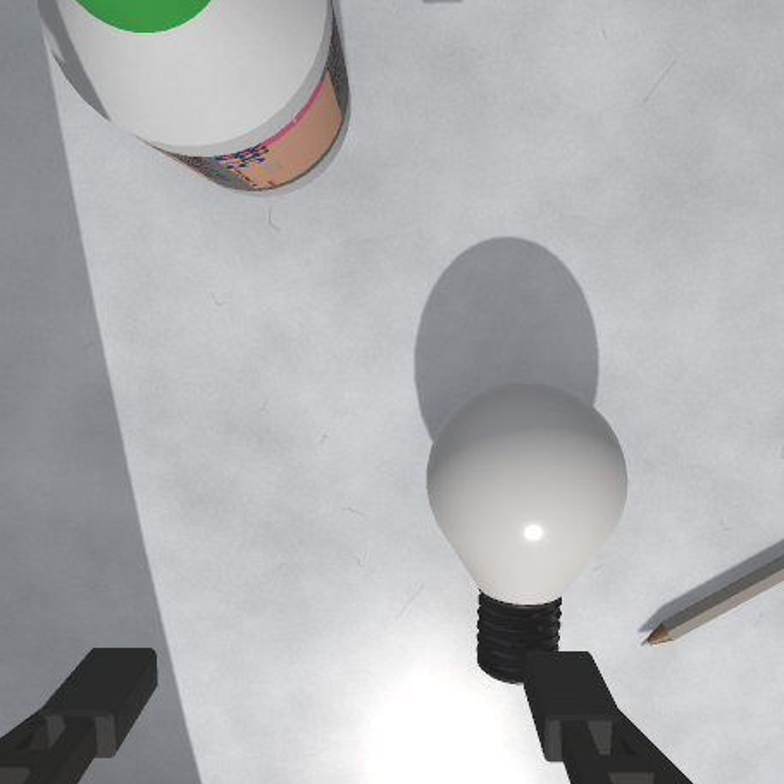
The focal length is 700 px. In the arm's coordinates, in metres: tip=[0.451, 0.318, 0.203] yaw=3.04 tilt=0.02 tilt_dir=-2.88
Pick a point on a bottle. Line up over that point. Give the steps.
Bottle: pixel (211, 74)
Going straight down, the gripper lands at: (367, 465)
Error right in the image ≈ -0.025 m
Error up in the image ≈ 0.099 m
Image right, in the arm's axes = (cos(yaw), sin(yaw)) = (cos(3.04), sin(3.04)) = (-0.995, 0.101)
Image up, in the arm's axes = (-sin(yaw), cos(yaw)) = (-0.101, -0.995)
Move = error right · image right + error up · image up = -0.025 · (-0.995, 0.101) + 0.099 · (-0.101, -0.995) = (0.015, -0.101) m
New position = tip + move = (0.451, 0.318) + (0.015, -0.101) = (0.466, 0.217) m
Distance to move = √(0.015² + (-0.101)²) = 0.102 m
Already lined up (within 0.02 m)? 0.102 ≥ 0.02, so no
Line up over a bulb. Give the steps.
Bulb: pixel (524, 509)
Going straight down, the gripper lands at: (367, 465)
Error right in the image ≈ 0.043 m
Error up in the image ≈ 0.003 m
Image right, in the arm's axes = (cos(yaw), sin(yaw)) = (cos(3.04), sin(3.04)) = (-0.995, 0.101)
Image up, in the arm's axes = (-sin(yaw), cos(yaw)) = (-0.101, -0.995)
Move = error right · image right + error up · image up = 0.043 · (-0.995, 0.101) + 0.003 · (-0.101, -0.995) = (-0.043, 0.001) m
New position = tip + move = (0.451, 0.318) + (-0.043, 0.001) = (0.408, 0.319) m
Distance to move = √((-0.043)² + 0.001²) = 0.043 m
Already lined up (within 0.02 m)? 0.043 ≥ 0.02, so no
